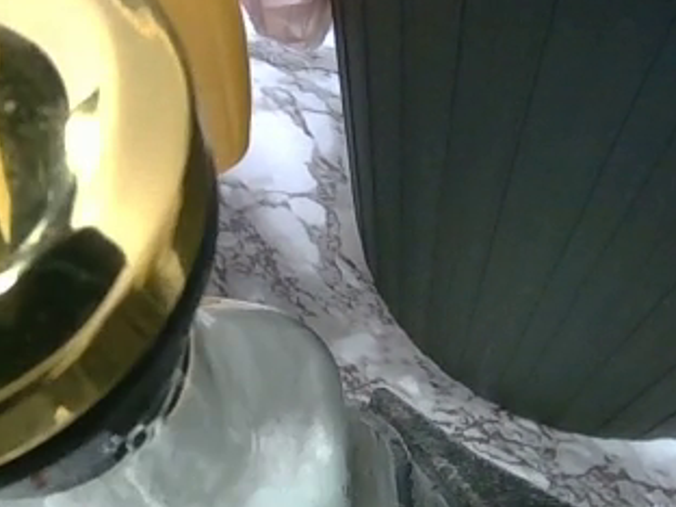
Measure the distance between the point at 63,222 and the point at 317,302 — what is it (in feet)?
0.882

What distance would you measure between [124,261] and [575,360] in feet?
0.664

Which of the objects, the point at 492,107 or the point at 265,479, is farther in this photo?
the point at 492,107

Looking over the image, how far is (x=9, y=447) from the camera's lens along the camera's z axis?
0.192 feet

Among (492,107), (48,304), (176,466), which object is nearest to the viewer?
(48,304)

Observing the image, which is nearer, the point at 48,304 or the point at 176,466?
the point at 48,304

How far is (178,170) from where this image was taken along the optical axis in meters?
0.064

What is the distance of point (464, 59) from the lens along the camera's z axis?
0.162m

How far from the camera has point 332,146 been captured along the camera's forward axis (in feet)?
1.183

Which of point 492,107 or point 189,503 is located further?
point 492,107

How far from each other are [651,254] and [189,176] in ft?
0.445

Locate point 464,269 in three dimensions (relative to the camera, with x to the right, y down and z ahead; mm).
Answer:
(33, 5, 233)

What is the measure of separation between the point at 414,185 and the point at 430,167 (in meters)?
0.015

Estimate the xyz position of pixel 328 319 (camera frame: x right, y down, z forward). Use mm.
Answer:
(-4, 25, 323)

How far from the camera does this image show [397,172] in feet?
0.739

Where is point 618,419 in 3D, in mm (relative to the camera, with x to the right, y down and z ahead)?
(87, 52, 279)

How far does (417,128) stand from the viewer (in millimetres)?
197

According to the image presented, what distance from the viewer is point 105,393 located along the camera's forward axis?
0.062 metres

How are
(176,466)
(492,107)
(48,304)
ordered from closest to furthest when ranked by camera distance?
(48,304) < (176,466) < (492,107)

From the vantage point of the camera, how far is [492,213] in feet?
0.652

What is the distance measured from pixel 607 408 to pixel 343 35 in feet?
0.465

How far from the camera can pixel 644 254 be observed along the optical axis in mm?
181

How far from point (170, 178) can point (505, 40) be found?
0.324ft
